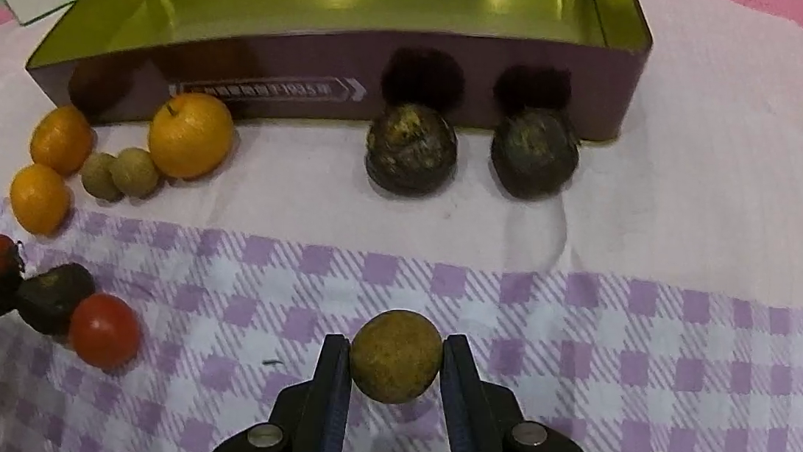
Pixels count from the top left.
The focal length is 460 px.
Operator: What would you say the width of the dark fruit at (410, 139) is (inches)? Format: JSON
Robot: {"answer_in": 1.4}
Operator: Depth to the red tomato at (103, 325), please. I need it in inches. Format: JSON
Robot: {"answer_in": 5.9}
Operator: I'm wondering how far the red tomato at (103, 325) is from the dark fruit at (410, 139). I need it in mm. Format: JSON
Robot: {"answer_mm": 141}
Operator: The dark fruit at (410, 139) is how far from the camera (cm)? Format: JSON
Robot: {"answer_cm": 17.2}
